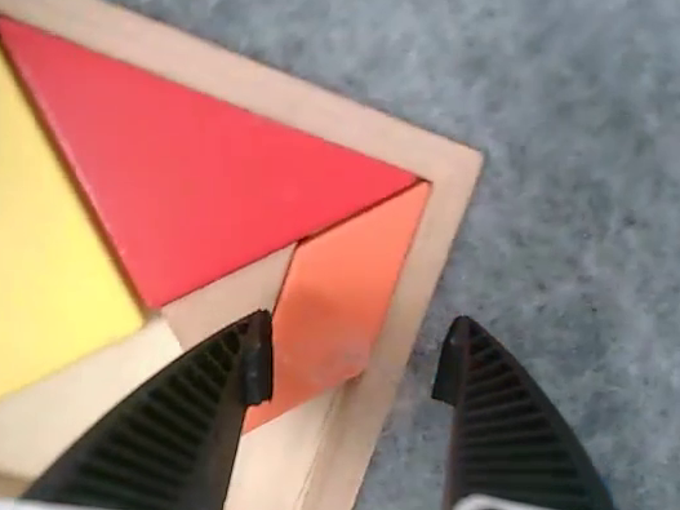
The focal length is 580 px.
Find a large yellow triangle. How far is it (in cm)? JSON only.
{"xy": [17, 291], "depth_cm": 12.6}
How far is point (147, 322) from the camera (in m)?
0.139
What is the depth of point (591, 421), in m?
0.161
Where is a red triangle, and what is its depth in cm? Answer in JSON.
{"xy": [201, 186], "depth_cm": 12.9}
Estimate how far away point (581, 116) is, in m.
0.150
